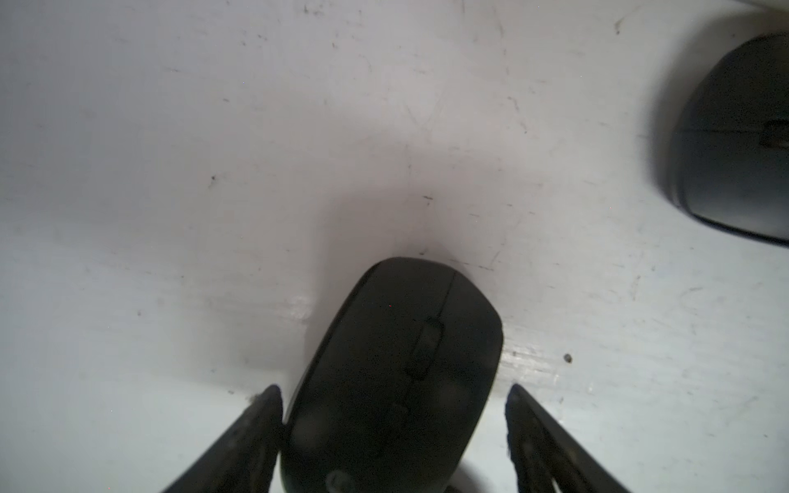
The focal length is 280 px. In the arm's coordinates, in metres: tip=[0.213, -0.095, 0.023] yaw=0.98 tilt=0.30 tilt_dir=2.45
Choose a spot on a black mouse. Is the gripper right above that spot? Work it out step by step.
Black mouse: at (384, 325)
Going straight down, the gripper lands at: (392, 397)
Offset right in the picture ≈ -0.003 m
Offset up in the picture ≈ 0.028 m
Picture right, in the arm's axes = (cos(yaw), sin(yaw)) = (cos(0.98), sin(0.98)) = (0.557, 0.830)
Picture up, in the arm's axes = (-sin(yaw), cos(yaw)) = (-0.830, 0.557)
Move = offset right · picture right + offset up · picture up = -0.003 · (0.557, 0.830) + 0.028 · (-0.830, 0.557) = (-0.025, 0.013) m
New position = tip + move = (0.213, -0.095) + (-0.025, 0.013) = (0.188, -0.082) m
Distance to move = √((-0.025)² + 0.013²) = 0.028 m
Lined up (within 0.02 m)? 0.028 ≥ 0.02, so no
